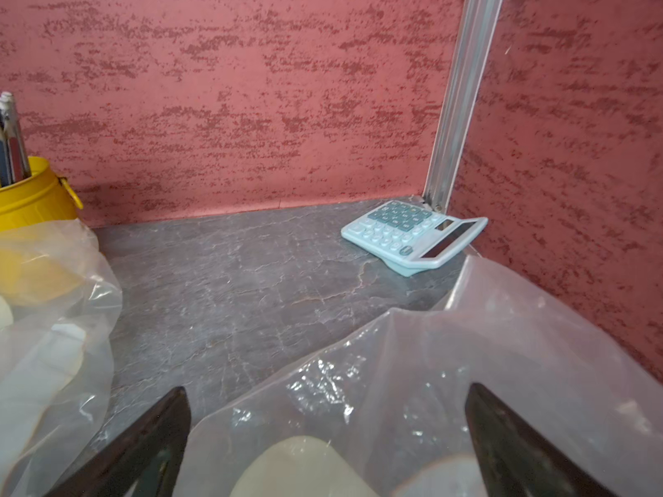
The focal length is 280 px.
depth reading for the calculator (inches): 13.5
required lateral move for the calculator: right
